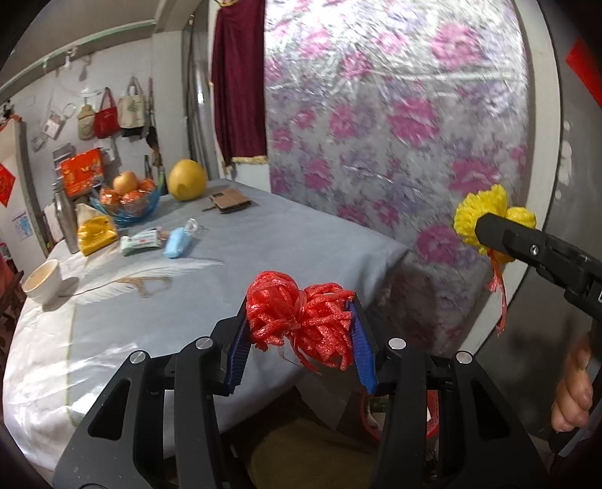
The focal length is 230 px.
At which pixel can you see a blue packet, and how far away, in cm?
(179,242), 37.1 cm

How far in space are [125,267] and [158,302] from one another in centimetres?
16.5

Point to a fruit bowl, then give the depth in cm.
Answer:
(130, 199), 49.7 cm

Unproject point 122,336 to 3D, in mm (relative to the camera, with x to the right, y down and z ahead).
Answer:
(-231, 121, 213)

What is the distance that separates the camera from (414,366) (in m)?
0.062

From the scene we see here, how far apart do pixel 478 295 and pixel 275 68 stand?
0.867 metres

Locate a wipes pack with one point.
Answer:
[141, 240]

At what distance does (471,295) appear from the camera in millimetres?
381

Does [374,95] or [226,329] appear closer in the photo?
[226,329]

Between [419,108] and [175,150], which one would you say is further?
[175,150]

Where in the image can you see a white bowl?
[43, 280]

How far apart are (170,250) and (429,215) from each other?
1.694 feet

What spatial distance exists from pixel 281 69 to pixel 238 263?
0.650 m

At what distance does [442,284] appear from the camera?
0.447 metres

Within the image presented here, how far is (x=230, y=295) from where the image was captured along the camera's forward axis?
28.6 centimetres

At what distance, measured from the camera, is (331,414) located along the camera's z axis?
0.711 m

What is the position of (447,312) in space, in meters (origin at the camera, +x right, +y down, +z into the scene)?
(0.334, 0.162, 0.438)

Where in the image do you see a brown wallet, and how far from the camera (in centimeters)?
(230, 199), 56.8 centimeters

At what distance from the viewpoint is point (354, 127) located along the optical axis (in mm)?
509

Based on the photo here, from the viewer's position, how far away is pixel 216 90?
3.232 ft

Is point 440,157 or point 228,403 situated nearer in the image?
point 228,403

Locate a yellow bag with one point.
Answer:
(96,233)

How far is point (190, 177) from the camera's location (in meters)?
0.620
